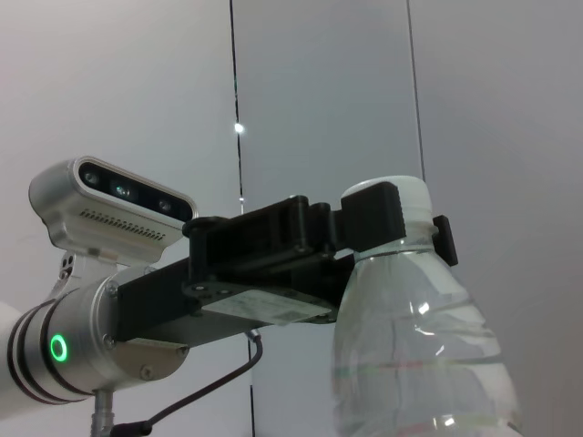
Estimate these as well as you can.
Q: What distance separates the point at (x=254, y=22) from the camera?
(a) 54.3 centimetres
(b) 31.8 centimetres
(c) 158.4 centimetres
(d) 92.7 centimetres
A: d
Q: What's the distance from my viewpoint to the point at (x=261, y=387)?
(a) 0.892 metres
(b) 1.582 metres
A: a
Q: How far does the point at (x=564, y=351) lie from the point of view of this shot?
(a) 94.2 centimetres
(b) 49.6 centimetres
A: b
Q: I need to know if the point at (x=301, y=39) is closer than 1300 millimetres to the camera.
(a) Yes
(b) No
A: a
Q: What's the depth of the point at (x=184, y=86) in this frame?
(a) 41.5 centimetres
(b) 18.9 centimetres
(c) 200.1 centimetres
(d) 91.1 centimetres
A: d
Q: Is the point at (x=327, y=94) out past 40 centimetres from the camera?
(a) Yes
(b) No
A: a
